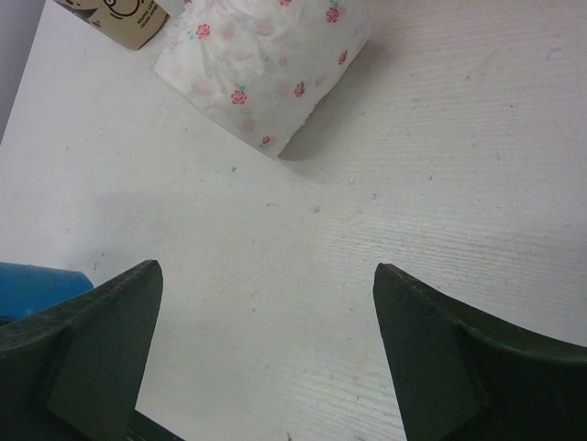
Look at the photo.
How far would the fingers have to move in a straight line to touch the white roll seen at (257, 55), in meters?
It measures 0.146 m.
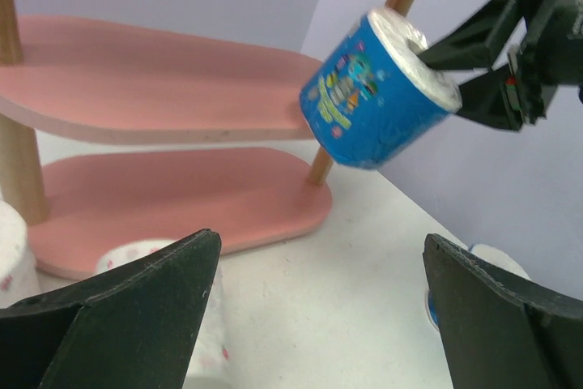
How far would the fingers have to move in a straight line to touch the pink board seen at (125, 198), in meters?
It measures 0.342 m.
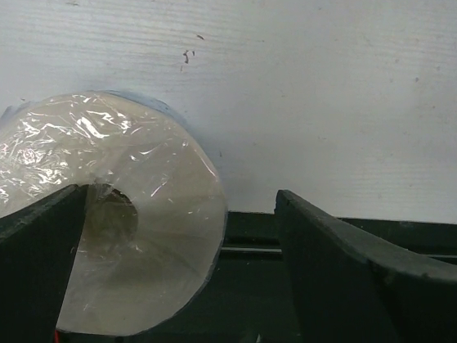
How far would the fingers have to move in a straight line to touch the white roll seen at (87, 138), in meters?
It measures 0.044 m.
